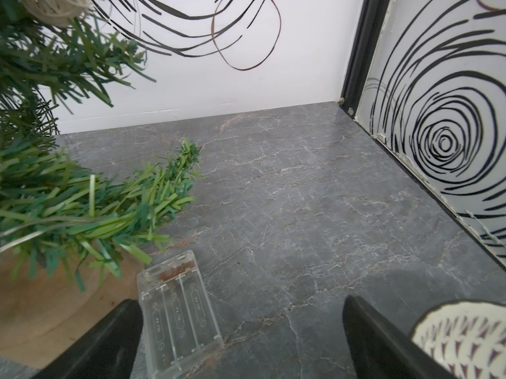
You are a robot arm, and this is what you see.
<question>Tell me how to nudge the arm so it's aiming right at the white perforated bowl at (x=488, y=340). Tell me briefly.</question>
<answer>Move the gripper 5.5 inches to the right and 1.6 inches down.</answer>
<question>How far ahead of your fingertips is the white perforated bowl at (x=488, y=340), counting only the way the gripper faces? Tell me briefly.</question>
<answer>Around 0.4 inches forward.</answer>
